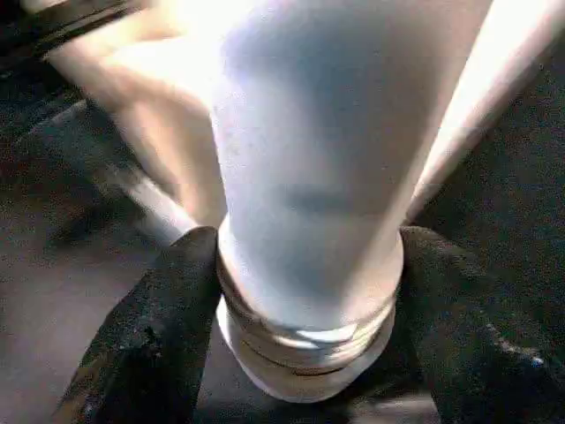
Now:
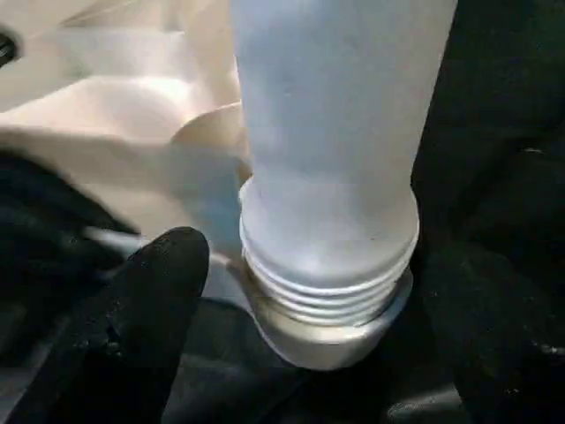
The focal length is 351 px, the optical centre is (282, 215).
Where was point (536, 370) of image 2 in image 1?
on the gripper
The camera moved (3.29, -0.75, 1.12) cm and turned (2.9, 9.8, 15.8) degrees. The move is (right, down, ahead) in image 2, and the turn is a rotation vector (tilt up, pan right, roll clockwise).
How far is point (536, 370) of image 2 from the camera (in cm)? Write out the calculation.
In image 1: it moves with the camera, so can't triangulate
Estimated depth: about 5.8 cm
